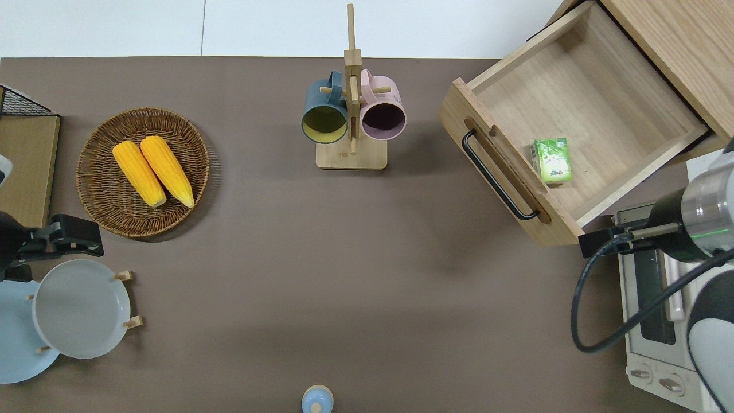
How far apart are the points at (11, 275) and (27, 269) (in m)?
0.029
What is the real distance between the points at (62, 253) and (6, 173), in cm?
12.6
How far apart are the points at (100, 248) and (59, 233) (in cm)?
8.6
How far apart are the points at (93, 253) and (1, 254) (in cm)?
11.6
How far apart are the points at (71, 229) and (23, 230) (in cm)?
4.0
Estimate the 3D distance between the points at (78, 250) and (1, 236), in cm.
9.1
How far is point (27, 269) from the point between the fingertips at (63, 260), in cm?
4.3
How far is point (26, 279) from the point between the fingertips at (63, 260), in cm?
4.3
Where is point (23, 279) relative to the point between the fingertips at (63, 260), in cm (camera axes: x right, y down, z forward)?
-3.5, 2.0, -1.9
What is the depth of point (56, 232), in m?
0.420
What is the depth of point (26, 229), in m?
0.411
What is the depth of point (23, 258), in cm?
42.1
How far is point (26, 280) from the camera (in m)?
0.496
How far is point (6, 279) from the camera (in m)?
0.470
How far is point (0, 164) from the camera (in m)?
0.350
